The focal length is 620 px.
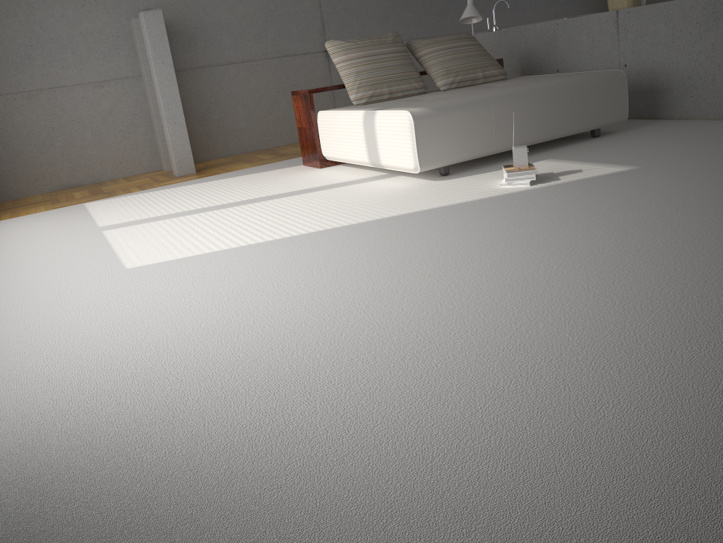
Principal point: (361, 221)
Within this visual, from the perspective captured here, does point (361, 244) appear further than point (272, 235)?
No

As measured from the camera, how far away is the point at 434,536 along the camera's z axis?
1184 mm

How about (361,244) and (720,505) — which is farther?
(361,244)

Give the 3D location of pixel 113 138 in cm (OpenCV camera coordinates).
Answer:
(-282, -94, 709)

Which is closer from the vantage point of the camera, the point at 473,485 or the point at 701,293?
the point at 473,485

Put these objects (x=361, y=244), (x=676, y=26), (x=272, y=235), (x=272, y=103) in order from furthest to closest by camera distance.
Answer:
(x=272, y=103) > (x=676, y=26) > (x=272, y=235) > (x=361, y=244)

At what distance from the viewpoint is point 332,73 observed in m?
8.22

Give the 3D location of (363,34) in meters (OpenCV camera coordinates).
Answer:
(0.02, -2.49, 8.35)

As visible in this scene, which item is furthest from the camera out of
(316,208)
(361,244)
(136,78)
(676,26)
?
(136,78)

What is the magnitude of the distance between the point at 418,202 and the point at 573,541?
283 centimetres

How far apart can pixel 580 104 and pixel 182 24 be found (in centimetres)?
465

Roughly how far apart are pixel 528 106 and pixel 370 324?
3070 millimetres

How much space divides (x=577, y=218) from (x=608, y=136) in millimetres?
2476

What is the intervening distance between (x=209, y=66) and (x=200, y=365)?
6.03m

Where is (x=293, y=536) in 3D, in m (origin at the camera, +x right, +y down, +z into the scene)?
(-0.13, 0.62, 1.24)

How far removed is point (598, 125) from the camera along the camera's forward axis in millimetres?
5097

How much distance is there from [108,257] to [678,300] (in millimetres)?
2996

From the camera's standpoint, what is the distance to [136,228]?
14.2ft

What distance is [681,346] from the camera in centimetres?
173

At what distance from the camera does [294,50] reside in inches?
312

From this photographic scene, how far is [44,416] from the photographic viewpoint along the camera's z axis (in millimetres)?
1872

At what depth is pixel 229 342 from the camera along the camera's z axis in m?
2.20

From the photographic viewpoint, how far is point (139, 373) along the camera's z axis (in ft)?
6.76
